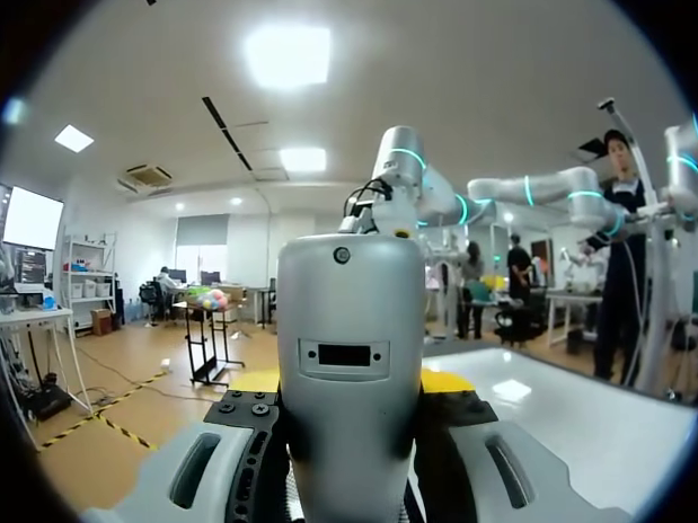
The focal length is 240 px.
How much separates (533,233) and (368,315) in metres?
5.822

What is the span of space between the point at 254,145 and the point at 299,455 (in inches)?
126.38

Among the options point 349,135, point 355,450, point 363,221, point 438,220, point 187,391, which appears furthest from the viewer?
point 349,135

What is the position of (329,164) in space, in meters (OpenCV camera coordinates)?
(-0.288, -1.441, 3.317)

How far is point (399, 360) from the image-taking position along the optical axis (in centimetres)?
6.7

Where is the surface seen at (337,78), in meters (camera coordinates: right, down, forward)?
(-0.107, -1.564, 1.594)

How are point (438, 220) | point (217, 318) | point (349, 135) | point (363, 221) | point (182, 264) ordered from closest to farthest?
point (363, 221) < point (438, 220) < point (349, 135) < point (217, 318) < point (182, 264)

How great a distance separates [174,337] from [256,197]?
2.912m

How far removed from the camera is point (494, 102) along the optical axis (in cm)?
160.8

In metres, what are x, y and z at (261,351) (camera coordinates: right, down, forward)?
(-1.173, 1.181, 2.860)

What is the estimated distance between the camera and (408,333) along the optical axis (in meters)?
0.069

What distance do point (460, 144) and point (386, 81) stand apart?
4.607 feet

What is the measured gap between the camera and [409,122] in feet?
7.311

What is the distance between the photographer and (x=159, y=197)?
11.075 ft

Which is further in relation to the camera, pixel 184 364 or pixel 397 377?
pixel 184 364

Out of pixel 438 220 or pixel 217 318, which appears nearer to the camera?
pixel 438 220

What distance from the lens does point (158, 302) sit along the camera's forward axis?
345.8 centimetres

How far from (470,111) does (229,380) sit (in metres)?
3.560

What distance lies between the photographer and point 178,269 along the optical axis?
441.9 centimetres

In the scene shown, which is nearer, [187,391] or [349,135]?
[187,391]

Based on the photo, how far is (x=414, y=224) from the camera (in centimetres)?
37.7

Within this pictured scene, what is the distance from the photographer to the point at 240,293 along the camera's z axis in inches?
94.77

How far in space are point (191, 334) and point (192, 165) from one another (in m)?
2.539
